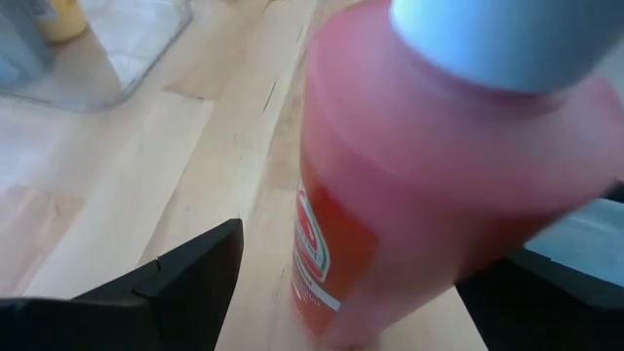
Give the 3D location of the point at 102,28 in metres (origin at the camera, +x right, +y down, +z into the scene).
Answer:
(-0.178, -0.126, 0.262)

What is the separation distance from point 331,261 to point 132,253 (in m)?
0.132

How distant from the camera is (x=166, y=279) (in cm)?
6.5

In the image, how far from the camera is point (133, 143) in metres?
0.200

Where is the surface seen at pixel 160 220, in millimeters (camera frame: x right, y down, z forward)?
(-85, 23, 173)

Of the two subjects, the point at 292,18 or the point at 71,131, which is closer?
the point at 71,131

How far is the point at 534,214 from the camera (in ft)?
0.154

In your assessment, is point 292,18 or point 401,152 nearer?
point 401,152

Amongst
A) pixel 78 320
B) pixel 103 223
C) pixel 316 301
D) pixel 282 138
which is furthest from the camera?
pixel 282 138

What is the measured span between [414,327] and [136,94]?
23.3 centimetres

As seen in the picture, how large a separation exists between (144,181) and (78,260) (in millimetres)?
52

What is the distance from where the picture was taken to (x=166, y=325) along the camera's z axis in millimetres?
62

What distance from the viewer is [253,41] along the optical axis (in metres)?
0.272

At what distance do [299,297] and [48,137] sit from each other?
0.626 ft

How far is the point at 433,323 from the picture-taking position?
15.7cm

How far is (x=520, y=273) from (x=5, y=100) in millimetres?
299

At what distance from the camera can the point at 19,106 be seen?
20.8cm

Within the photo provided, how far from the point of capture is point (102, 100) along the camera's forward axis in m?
0.218

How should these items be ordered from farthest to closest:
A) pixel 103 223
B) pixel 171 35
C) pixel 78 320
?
pixel 171 35
pixel 103 223
pixel 78 320

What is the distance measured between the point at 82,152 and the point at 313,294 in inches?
6.99

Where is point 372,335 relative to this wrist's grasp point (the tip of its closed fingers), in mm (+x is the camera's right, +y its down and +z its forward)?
(15, 49, 26)

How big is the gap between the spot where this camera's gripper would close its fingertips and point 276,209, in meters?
0.081

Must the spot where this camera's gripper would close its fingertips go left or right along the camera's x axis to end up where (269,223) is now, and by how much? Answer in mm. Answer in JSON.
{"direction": "left", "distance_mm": 36}

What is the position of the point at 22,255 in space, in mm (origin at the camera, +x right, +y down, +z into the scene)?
(-146, 39, 156)

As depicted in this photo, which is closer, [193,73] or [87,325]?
[87,325]

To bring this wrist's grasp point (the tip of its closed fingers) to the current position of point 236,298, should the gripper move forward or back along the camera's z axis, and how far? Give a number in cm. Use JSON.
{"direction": "forward", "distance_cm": 4.5}

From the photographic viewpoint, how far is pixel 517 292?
0.238 feet
